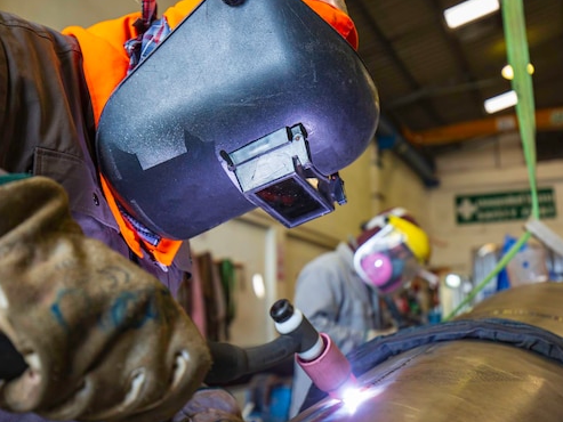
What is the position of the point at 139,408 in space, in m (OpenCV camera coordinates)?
(-0.14, 0.19, 0.58)

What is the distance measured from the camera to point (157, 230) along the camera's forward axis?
1.16 m

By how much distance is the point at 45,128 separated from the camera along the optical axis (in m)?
0.93

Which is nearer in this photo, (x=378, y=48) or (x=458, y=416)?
(x=458, y=416)

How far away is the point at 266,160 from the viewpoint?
3.19 ft

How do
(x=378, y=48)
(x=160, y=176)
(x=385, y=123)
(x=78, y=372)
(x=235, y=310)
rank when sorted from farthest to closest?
(x=385, y=123) > (x=378, y=48) > (x=235, y=310) > (x=160, y=176) > (x=78, y=372)

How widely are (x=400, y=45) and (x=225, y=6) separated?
7222 mm

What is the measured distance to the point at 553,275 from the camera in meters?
6.71

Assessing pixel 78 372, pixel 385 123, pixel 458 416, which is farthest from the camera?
pixel 385 123

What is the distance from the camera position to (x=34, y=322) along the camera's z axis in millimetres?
521

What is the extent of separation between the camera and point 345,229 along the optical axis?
8841mm

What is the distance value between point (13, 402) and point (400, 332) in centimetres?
107

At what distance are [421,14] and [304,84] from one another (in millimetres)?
7174

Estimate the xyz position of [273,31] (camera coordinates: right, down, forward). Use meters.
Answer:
(-0.01, -0.28, 0.93)

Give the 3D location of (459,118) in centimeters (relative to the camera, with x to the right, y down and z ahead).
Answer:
(334, -175, 1125)

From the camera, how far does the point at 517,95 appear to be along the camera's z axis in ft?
8.05

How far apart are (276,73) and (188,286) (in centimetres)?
365

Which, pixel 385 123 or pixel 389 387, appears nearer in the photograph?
pixel 389 387

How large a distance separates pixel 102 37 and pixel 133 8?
11.3ft

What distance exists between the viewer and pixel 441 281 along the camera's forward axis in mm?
6085

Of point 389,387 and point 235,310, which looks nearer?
point 389,387

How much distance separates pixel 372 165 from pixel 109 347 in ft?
31.5

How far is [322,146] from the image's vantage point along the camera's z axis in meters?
1.07
